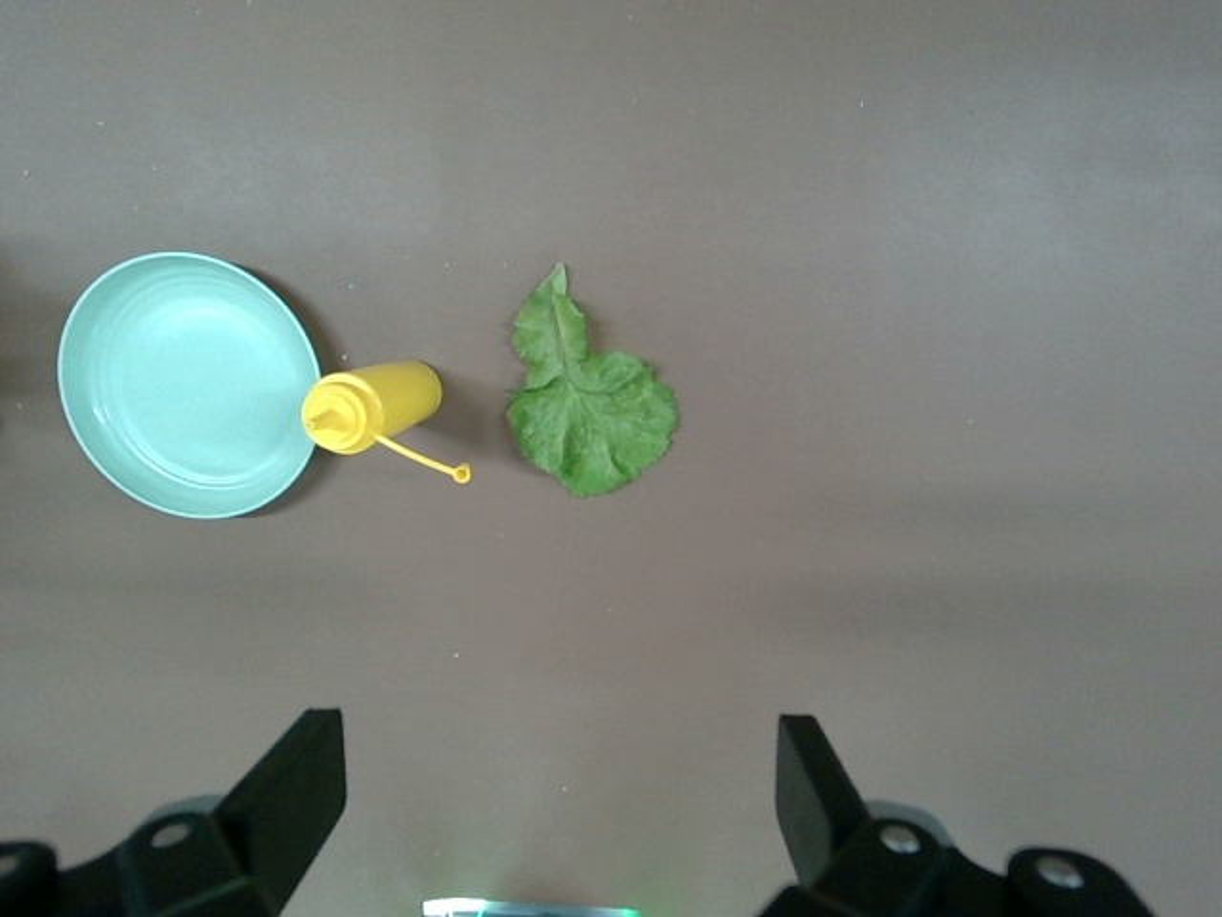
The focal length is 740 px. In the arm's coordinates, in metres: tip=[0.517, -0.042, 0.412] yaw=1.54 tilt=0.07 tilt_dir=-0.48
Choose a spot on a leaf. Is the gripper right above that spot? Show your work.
Leaf: pixel (592, 415)
Where the gripper would land: (613, 443)
Error right in the picture ≈ -0.016 m
Error up in the picture ≈ 0.022 m
Picture right, in the arm's axes = (cos(yaw), sin(yaw)) = (cos(1.54), sin(1.54)) = (0.031, 1.000)
Picture up, in the arm's axes = (-sin(yaw), cos(yaw)) = (-1.000, 0.031)
Move = error right × picture right + error up × picture up = -0.016 × (0.031, 1.000) + 0.022 × (-1.000, 0.031) = (-0.022, -0.015) m
Goal = tip + move = (0.517, -0.042) + (-0.022, -0.015) = (0.495, -0.057) m
Distance to move = √((-0.022)² + (-0.015)²) = 0.027 m
Lined up (within 0.02 m)? 0.027 ≥ 0.02, so no
